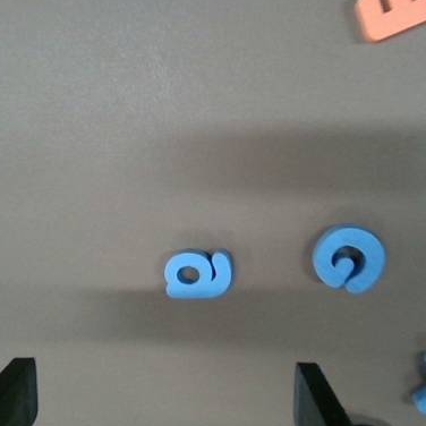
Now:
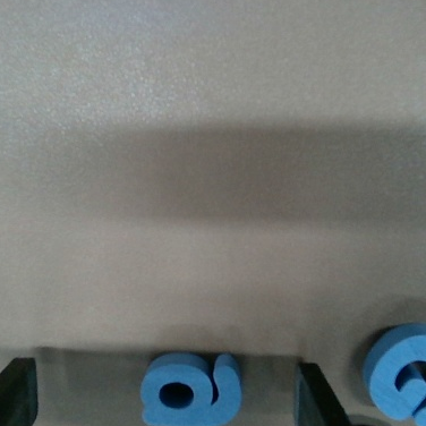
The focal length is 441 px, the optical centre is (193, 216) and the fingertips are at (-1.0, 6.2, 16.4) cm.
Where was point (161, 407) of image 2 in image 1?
[178, 283]
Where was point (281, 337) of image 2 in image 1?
[257, 235]
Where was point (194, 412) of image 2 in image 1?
[200, 286]
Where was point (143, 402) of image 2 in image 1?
[166, 281]
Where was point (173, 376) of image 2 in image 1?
[186, 262]
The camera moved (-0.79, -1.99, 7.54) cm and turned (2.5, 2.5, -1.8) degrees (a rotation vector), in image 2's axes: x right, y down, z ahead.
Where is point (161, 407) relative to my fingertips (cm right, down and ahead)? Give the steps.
Match in image 1: (178, 283)
Lens distortion: small
Without the rotation = (178, 283) rotated by (-2.5, -2.5, 1.8) degrees = (156, 302)
Disparity in y = 302 - 407 = -105 px
Pixels from centre = 302 - 216 = 86 px
Depth = (focal length × move down - pixels from centre × move ahead) / disparity = (441 × (-1.99) - 86 × 7.54) / (-105) = (-877.59 - 648.44) / (-105) = -1526.03 / (-105) = 14.5 cm
Right of the camera = (x - centre x) × depth / focal length = (161 - 193) × 14.5 / 441 = -1.1 cm
Down from the camera = (y - centre y) × depth / focal length = (407 - 216) × 14.5 / 441 = 6.3 cm
Offset = (right, down, depth) - fingertips = (-1.1, 6.3, 14.5) - (-1.0, 6.2, 16.4) = (-0.1, 0.1, -1.9) cm
Would the fingertips close on that exact spot? yes
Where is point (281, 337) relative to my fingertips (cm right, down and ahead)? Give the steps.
Match in image 1: (257, 235)
Lens distortion: small
Without the rotation = (257, 235) rotated by (-2.5, -2.5, 1.8) degrees = (237, 256)
Disparity in y = 256 - 337 = -81 px
Pixels from centre = 256 - 216 = 40 px
Depth = (focal length × move down - pixels from centre × move ahead) / disparity = (441 × (-1.99) - 40 × 7.54) / (-81) = (-877.59 - 301.6) / (-81) = -1179.19 / (-81) = 14.6 cm
Right of the camera = (x - centre x) × depth / focal length = (281 - 193) × 14.6 / 441 = 2.9 cm
Down from the camera = (y - centre y) × depth / focal length = (337 - 216) × 14.6 / 441 = 4.0 cm
Offset = (right, down, depth) - fingertips = (2.9, 4.0, 14.6) - (-1.0, 6.2, 16.4) = (3.9, -2.2, -1.8) cm
Would the fingertips close on that exact spot? no
